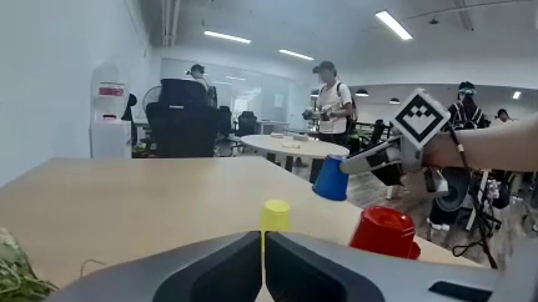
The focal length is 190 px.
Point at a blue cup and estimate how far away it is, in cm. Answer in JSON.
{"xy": [332, 181], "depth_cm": 32.9}
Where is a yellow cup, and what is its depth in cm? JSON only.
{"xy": [276, 210], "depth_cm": 30.1}
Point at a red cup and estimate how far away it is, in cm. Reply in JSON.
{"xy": [385, 230], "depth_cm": 12.2}
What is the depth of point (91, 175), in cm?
48.0
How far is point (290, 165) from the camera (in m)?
2.001
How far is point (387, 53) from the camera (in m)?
4.672
